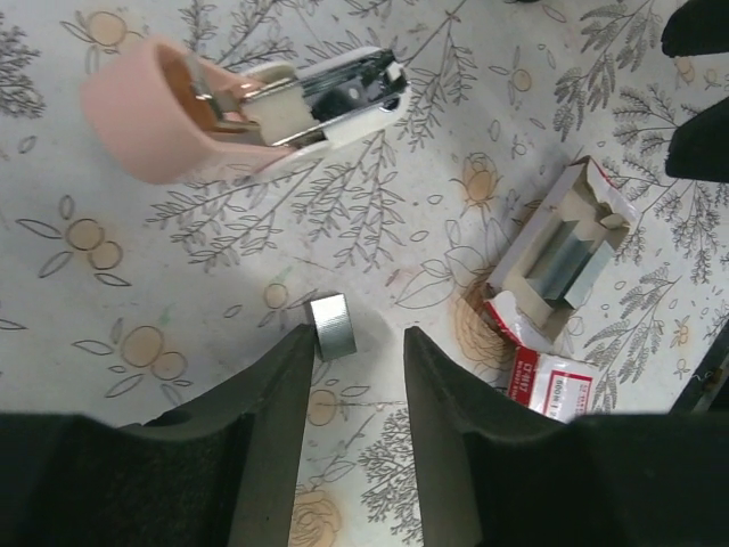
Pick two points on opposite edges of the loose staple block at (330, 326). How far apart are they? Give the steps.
Physical size ≈ 2.2 cm
Edge pixels: (323, 295), (338, 358)
Size in the image = sqrt((338 - 323)^2 + (358 - 295)^2) = 65 px
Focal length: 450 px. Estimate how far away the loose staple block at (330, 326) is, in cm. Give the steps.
Distance from the camera = focal length * physical size / size in the image = 450 * 2.2 / 65 = 15.2 cm
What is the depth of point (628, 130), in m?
0.202
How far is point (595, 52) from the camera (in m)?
0.194
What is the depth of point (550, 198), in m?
0.180
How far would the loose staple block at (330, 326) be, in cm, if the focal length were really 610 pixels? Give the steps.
Distance from the camera = focal length * physical size / size in the image = 610 * 2.2 / 65 = 20.6 cm
